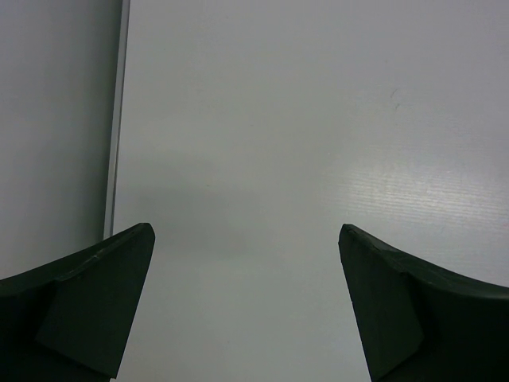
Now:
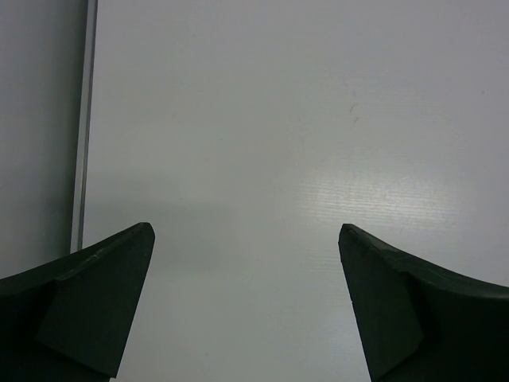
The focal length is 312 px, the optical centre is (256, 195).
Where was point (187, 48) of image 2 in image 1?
[219, 30]
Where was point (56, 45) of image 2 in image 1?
[94, 31]
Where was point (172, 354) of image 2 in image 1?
[195, 338]
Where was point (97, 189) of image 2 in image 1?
[129, 172]
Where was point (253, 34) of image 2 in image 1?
[288, 13]
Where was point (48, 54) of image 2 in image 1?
[86, 40]
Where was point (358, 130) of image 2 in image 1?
[399, 117]
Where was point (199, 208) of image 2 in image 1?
[226, 195]
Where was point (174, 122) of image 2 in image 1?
[204, 107]
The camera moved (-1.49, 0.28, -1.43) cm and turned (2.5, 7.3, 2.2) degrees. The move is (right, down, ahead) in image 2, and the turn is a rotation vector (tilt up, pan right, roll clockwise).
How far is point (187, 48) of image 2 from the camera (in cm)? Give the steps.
Match in image 1: (219, 30)
Lens distortion: small
Corrected for the turn = (219, 30) rotated by (-2.5, -7.3, -2.2) degrees = (173, 46)
Shift in x = 173 - 187 = -14 px
Pixels from centre = 173 - 256 = -83 px
Depth = (focal length × move right - pixels from centre × move ahead) / shift = (312 × (-1.49) - (-83) × (-1.43)) / (-14) = (-464.88 - 118.69) / (-14) = -583.57 / (-14) = 41.7 cm
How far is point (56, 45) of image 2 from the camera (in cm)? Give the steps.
Match in image 1: (94, 31)
Lens distortion: small
Corrected for the turn = (94, 31) rotated by (-2.5, -7.3, -2.2) degrees = (38, 43)
Shift in x = 38 - 56 = -18 px
Pixels from centre = 38 - 256 = -218 px
Depth = (focal length × move right - pixels from centre × move ahead) / shift = (312 × (-1.49) - (-218) × (-1.43)) / (-18) = (-464.88 - 311.74) / (-18) = -776.62 / (-18) = 43.1 cm
